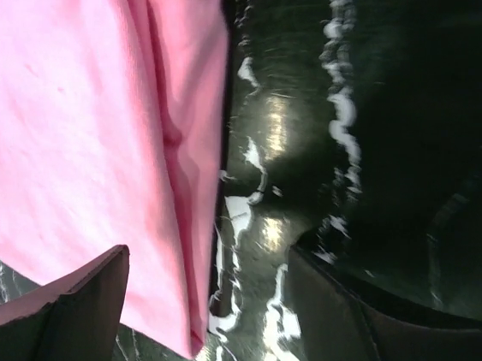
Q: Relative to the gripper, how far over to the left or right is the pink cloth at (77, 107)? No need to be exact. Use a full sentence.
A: The lateral move that lines the hand up with the pink cloth at (77, 107) is 61 millimeters left.
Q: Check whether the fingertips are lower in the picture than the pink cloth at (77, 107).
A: Yes.
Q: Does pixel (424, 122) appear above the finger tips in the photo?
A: Yes.
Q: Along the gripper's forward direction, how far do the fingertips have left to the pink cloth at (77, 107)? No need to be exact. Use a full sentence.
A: Along the tool axis, the pink cloth at (77, 107) sits beyond the tool tip by 57 millimeters.
